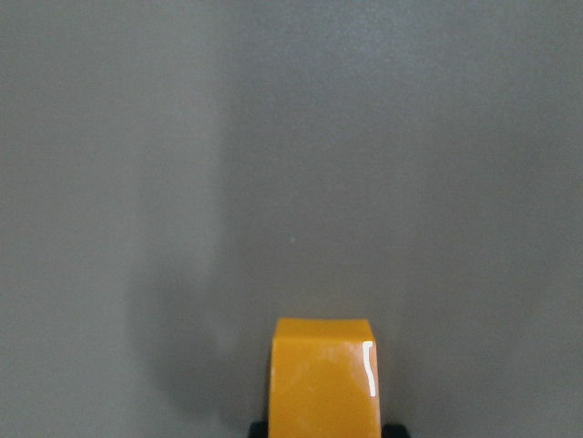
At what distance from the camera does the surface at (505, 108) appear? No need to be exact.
0.14 m

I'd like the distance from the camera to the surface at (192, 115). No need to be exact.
0.14 m

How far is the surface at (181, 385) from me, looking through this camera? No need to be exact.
0.15 m

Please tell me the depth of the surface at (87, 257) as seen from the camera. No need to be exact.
0.15 m

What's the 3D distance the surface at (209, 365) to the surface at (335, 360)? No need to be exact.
0.05 m

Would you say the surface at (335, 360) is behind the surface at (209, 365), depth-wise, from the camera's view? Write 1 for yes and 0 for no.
0

